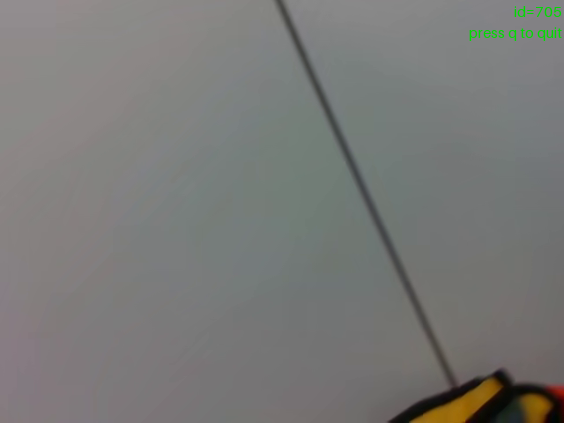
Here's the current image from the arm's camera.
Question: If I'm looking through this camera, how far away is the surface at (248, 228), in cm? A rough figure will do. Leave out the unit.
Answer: 47

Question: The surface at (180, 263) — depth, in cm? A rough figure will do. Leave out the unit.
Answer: 45

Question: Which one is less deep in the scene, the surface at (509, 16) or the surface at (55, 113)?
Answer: surface at (55, 113)

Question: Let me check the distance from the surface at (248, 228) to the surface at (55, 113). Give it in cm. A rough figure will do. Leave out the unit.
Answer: 18

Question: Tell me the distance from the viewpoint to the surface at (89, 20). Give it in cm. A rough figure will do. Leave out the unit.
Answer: 46

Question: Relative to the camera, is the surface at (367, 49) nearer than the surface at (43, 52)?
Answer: Nope

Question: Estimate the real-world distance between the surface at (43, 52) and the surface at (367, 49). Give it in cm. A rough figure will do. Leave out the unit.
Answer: 29

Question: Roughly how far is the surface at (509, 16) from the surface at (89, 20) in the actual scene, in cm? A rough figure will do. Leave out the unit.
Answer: 41

